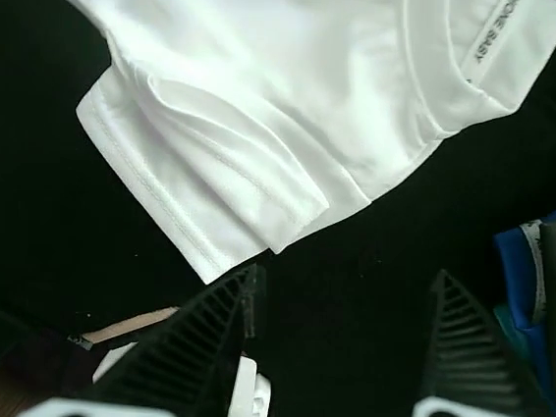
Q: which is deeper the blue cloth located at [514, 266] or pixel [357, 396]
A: Looks like pixel [357, 396].
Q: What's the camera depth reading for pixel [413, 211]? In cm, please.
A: Roughly 24.3 centimeters from the viewpoint.
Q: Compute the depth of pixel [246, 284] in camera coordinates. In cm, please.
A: I'd estimate 12.5 centimeters.
